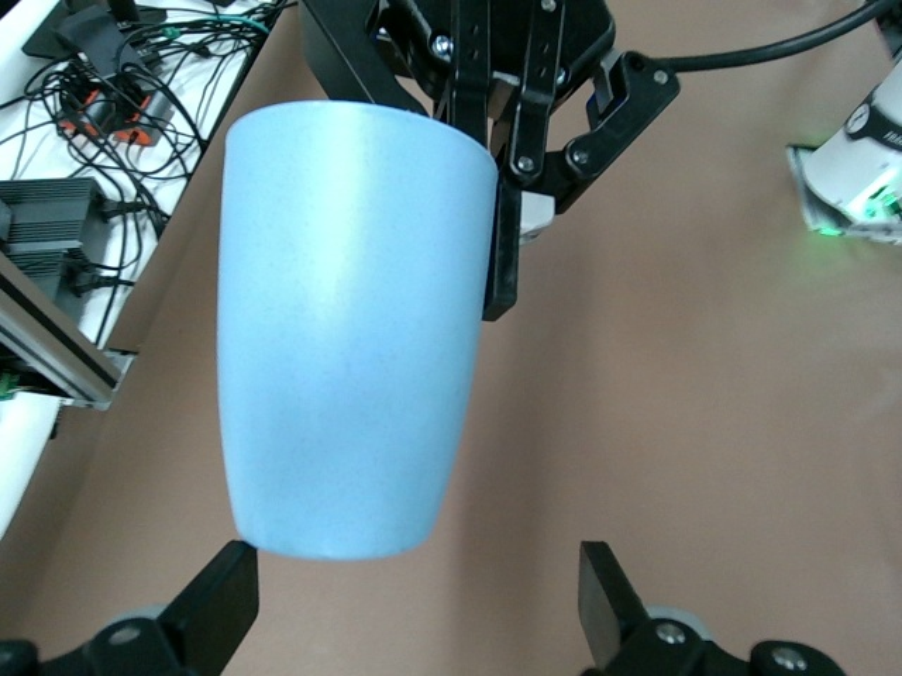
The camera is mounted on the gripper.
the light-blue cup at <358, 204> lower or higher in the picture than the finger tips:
Higher
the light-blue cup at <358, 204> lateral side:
Left
